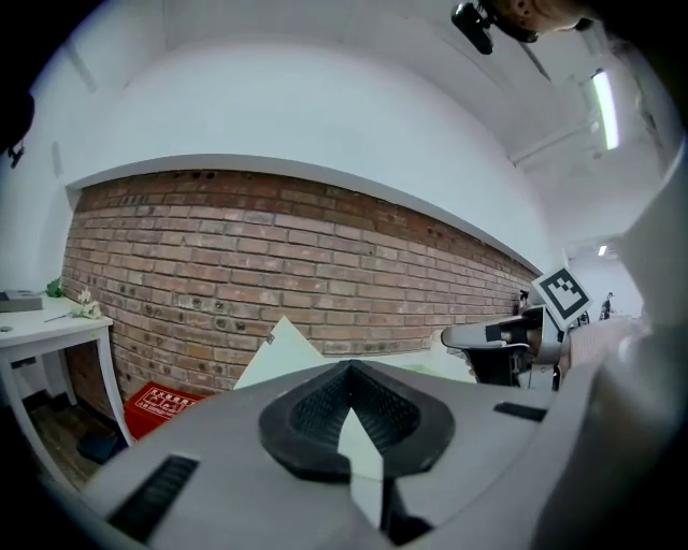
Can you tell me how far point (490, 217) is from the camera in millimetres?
794

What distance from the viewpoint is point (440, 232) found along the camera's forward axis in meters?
0.82

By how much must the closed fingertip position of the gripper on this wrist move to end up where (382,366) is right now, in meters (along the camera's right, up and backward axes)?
(0.014, -0.003, 0.017)

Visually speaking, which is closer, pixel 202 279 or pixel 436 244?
pixel 202 279

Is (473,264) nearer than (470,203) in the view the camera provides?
No

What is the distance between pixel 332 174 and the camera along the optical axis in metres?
0.54

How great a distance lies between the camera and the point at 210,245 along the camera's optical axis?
491mm

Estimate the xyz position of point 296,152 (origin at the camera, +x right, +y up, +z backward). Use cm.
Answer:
(-17.5, 43.5, -46.9)

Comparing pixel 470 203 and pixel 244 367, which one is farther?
pixel 470 203

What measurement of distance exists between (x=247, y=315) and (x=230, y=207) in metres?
0.42

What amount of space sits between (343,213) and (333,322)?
1.475 feet

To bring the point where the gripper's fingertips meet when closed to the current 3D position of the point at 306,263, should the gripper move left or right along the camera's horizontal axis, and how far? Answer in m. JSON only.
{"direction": "left", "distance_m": 0.157}

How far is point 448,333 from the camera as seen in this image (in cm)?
18.5

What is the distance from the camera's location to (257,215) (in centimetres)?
55.2

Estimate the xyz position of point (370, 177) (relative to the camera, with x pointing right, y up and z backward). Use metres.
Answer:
(0.088, 0.370, -0.546)

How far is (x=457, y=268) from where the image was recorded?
2.761 ft

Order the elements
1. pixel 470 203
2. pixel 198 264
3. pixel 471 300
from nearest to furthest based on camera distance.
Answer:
1. pixel 198 264
2. pixel 470 203
3. pixel 471 300

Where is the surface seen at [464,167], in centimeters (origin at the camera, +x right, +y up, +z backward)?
(72.7, 67.7, -75.2)

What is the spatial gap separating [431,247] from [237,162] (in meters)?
0.95

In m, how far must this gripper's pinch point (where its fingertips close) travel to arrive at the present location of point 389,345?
0.64

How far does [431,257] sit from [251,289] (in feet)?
2.74

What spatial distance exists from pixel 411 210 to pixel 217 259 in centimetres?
88.9

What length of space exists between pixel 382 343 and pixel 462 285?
2.025 feet

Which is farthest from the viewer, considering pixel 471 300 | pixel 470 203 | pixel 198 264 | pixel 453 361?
pixel 471 300

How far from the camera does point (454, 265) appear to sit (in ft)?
2.74

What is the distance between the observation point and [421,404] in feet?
0.17

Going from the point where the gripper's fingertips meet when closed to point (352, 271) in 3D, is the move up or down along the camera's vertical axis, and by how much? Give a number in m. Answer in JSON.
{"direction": "up", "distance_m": 0.076}
